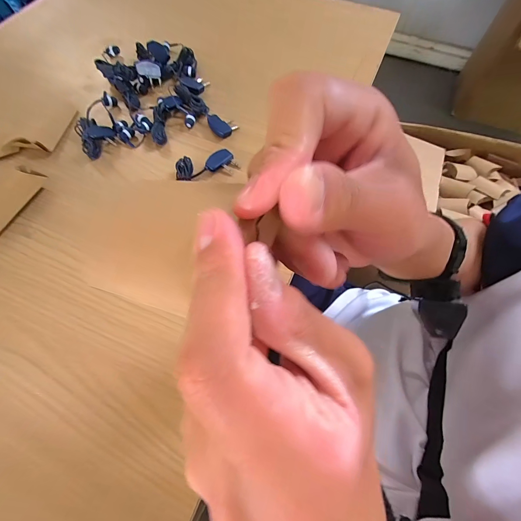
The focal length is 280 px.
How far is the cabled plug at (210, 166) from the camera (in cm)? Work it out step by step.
Opposite edges: (175, 172), (234, 157)
Physical span ≈ 7.0 cm
Span in pixels = √((234 - 175)² + (172 - 157)²) = 61 px
Depth = focal length · physical span / span in pixels = 280 · 7.0 / 61 = 32.1 cm
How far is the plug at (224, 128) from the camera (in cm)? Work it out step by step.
Opposite edges: (208, 114), (237, 130)
Physical span ≈ 4.2 cm
Span in pixels = √((237 - 208)² + (130 - 114)²) = 33 px
Depth = focal length · physical span / span in pixels = 280 · 4.2 / 33 = 35.6 cm
